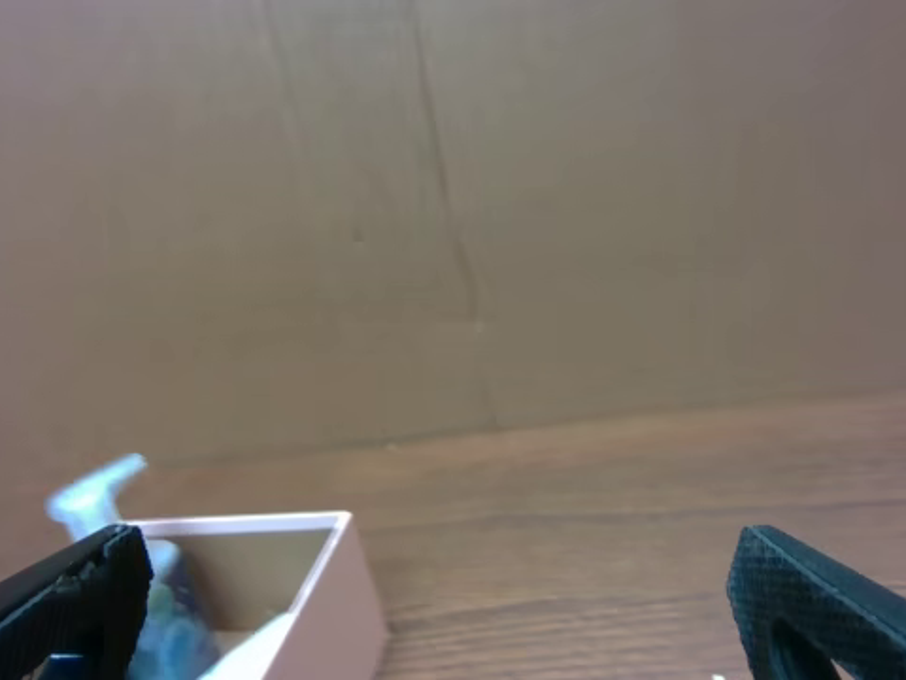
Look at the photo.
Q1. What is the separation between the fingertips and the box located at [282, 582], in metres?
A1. about 0.374 metres

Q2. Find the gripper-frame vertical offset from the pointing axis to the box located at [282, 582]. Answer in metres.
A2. down by 0.262 metres

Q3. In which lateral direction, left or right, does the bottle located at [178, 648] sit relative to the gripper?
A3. left

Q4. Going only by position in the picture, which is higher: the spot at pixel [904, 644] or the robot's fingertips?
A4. the robot's fingertips

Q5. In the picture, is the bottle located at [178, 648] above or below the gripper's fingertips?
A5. below

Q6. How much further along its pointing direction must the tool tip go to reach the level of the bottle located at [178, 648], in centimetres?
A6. about 19.8 centimetres

